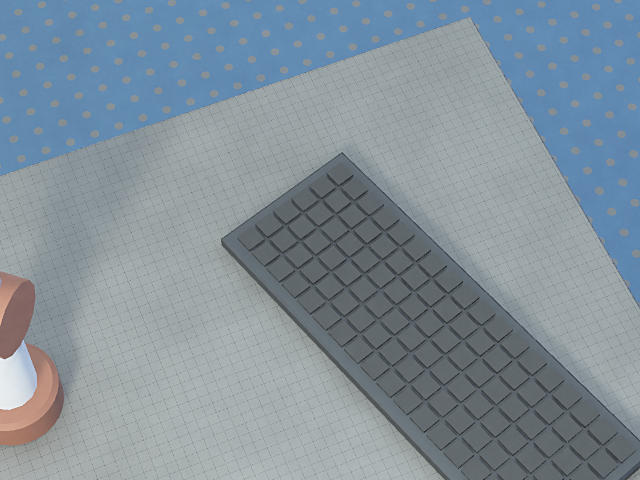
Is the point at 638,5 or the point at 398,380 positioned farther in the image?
the point at 638,5

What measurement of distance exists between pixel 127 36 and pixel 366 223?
1156 millimetres

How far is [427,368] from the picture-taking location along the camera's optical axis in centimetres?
122.7

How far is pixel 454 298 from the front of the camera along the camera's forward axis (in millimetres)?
1256

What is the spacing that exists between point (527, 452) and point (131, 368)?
0.314m

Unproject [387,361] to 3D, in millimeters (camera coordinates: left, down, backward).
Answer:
(-52, 94, -1231)

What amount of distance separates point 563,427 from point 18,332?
1.350ft

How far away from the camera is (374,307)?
1.252 metres

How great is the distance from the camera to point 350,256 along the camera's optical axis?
1.278m

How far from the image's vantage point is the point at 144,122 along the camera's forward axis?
2.284 meters

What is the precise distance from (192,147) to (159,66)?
1006 mm

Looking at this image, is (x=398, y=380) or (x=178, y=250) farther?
(x=178, y=250)

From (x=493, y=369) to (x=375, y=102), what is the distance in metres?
0.278

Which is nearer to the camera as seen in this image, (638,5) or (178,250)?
(178,250)

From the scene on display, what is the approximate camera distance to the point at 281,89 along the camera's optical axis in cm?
138.2

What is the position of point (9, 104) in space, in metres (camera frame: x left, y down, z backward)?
(0.450, -0.196, -2.303)

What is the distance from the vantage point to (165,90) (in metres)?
2.312

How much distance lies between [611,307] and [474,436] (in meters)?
0.167

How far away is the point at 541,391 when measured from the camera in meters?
1.214

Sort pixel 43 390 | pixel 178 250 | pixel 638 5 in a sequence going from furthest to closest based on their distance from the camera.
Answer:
pixel 638 5, pixel 178 250, pixel 43 390

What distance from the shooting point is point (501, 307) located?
4.117 feet

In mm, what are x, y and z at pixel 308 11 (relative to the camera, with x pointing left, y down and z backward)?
(17, -342, -2383)

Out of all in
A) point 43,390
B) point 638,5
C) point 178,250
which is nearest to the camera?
point 43,390
